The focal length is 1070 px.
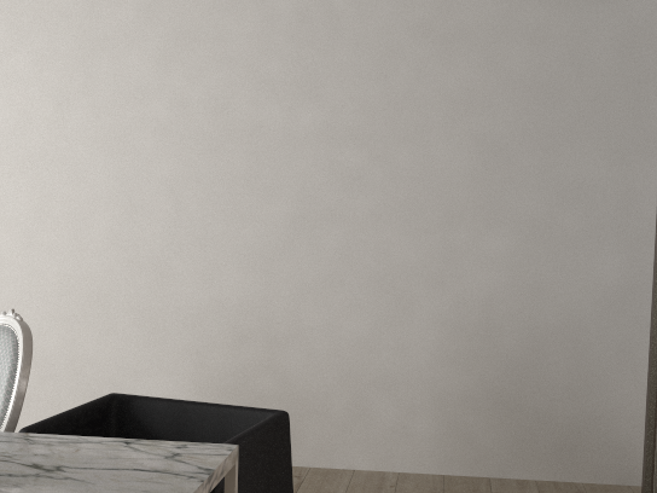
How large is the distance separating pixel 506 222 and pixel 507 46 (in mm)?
733

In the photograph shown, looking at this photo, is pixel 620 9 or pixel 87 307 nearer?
pixel 620 9

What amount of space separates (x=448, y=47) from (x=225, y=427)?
2281 millimetres

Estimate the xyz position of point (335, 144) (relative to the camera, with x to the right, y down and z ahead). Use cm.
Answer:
(3, -44, 463)

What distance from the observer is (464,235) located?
4.58m

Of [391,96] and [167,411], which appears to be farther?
[391,96]

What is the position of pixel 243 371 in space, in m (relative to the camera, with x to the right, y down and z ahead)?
(-0.38, 0.55, 4.71)

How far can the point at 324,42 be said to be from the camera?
4627 mm

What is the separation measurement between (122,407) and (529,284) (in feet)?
6.99

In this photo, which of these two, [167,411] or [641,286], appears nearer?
[167,411]

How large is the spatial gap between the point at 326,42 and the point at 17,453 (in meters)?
2.76

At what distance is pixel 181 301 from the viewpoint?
473 cm

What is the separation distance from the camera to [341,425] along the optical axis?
4.66 m

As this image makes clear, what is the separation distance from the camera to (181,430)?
2929 mm

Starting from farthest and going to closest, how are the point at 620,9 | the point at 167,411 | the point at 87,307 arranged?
the point at 87,307 > the point at 620,9 > the point at 167,411

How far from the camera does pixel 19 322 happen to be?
289 centimetres

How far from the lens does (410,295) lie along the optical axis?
15.1 ft

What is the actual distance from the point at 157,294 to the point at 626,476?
2174mm

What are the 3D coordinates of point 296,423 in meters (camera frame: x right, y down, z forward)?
(-0.14, 0.78, 4.68)

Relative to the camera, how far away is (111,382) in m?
4.78

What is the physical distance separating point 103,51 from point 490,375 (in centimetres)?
220

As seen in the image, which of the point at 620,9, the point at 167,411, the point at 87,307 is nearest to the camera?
the point at 167,411

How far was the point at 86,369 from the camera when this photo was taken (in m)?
4.79
